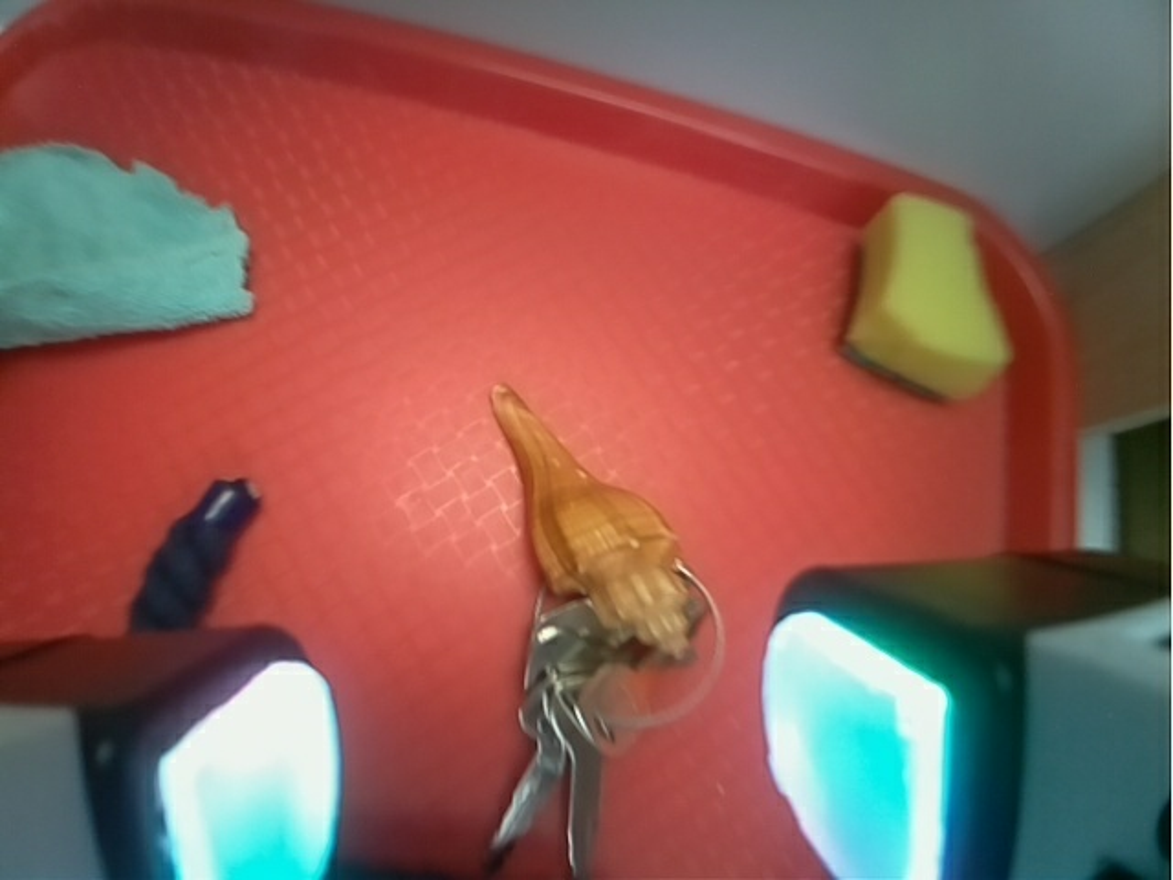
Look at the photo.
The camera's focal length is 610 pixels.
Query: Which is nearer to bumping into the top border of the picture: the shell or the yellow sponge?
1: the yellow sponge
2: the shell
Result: 1
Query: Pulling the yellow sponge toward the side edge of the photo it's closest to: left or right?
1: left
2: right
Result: 2
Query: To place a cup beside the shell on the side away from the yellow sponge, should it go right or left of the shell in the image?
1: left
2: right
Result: 1
